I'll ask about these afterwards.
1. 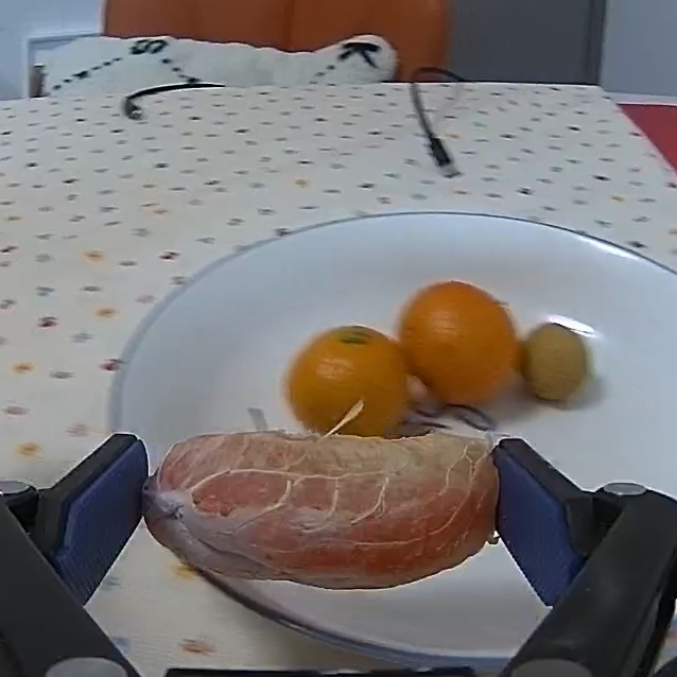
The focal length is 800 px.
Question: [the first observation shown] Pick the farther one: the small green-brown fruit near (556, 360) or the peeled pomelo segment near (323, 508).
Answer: The small green-brown fruit.

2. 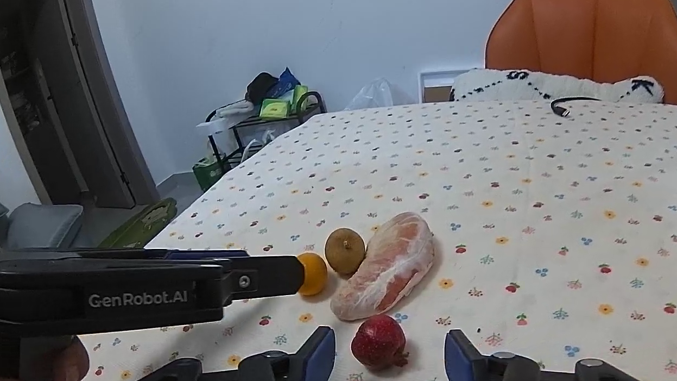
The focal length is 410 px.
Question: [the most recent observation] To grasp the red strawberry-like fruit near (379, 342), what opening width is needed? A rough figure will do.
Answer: Around 1 inch.

